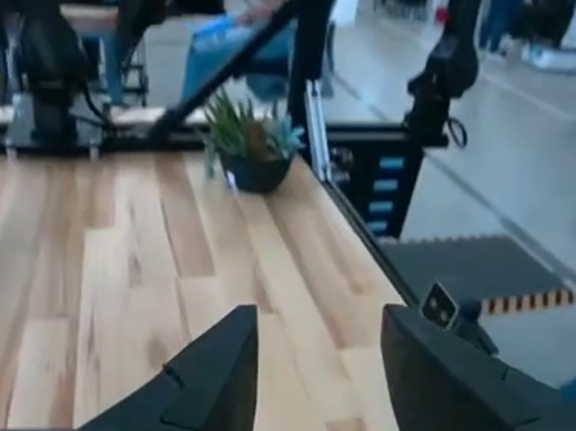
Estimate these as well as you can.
[request] Along the camera's depth axis, how much farther is the point at (473, 160) than the point at (501, 218), in centimetres? Digits only.
[reply] 67.8
[request] Of the point at (183, 333) and the point at (146, 407), which lies nearer to the camera?
[reply] point at (146, 407)
[request] Tell me the distance from the viewpoint to the point at (570, 287). Give it in centimetres. Digits only.
[reply] 225.1
[request] Hey, which is nearer the camera, the point at (349, 166) or the point at (66, 177)?
[reply] point at (66, 177)
[request] Kindly provide the distance between the point at (66, 177) and the point at (473, 160). Give it in centimetres. Digits only.
[reply] 318.2
[request] What's the length of the vector from the point at (183, 333) to the point at (570, 287), in centimetres? Digits only.
[reply] 228.6
